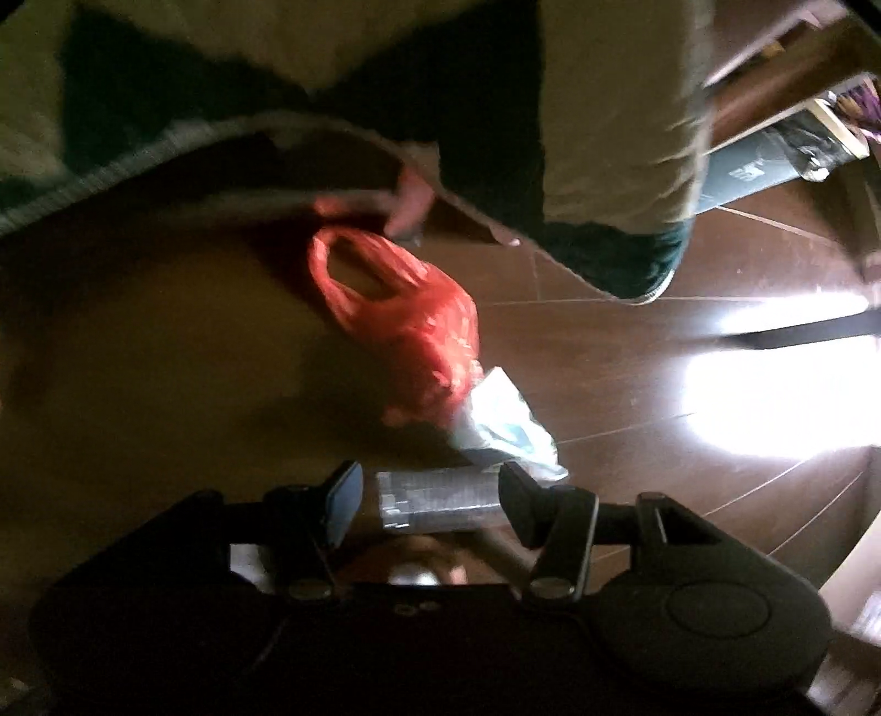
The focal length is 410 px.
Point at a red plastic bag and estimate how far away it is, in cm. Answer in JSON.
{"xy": [423, 331], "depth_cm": 34.0}
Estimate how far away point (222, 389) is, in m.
0.338
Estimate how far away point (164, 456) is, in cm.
32.2
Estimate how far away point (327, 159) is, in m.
0.254
